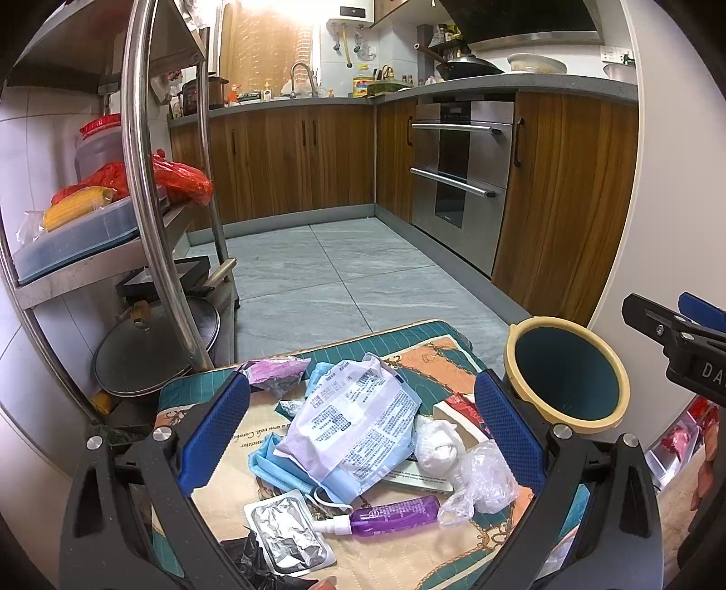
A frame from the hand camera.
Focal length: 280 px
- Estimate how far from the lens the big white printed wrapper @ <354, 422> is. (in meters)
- Depth: 0.285 m.
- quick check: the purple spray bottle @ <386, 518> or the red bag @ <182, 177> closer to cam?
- The purple spray bottle is in front.
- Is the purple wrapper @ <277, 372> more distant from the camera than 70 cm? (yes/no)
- no
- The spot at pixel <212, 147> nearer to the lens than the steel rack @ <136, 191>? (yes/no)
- no
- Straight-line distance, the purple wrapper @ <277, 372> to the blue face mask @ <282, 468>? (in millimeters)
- approx 133 mm
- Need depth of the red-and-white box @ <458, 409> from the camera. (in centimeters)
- 32.0 cm.
